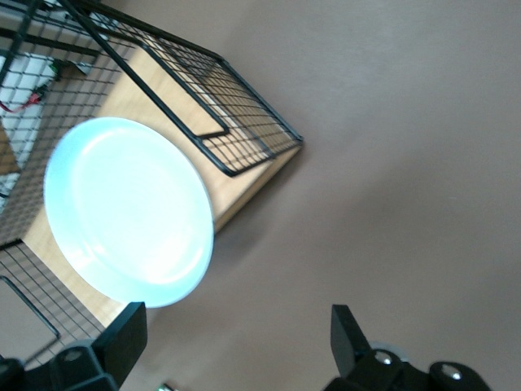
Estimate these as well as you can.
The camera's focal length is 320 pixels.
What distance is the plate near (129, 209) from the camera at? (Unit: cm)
31.7 cm
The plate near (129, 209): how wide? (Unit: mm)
188 mm
